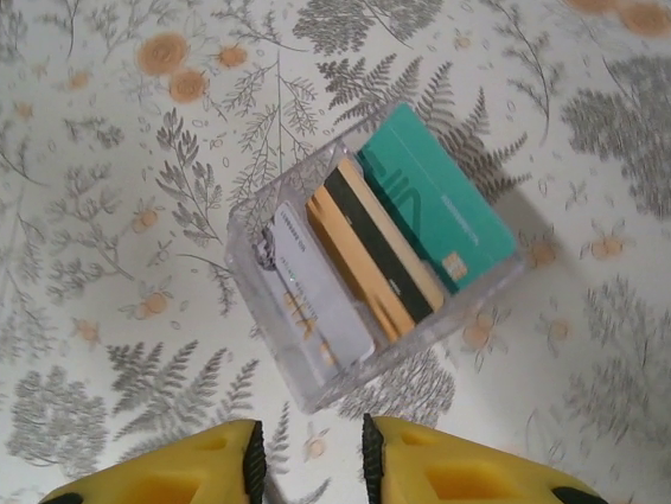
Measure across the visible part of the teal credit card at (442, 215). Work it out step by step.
Actual size ≈ 8.7 cm
Edge pixels: (375, 132), (487, 271)
Apparent size = √((487 - 375)² + (271 - 132)²) = 179 px
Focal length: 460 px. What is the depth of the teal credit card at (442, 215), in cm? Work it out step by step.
Depth = focal length · actual size / apparent size = 460 · 8.7 / 179 = 22.4 cm
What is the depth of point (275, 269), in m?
0.24
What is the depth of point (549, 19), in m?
0.31
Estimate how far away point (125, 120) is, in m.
0.33
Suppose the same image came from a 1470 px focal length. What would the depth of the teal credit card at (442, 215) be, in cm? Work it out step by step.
Depth = focal length · actual size / apparent size = 1470 · 8.7 / 179 = 71.4 cm
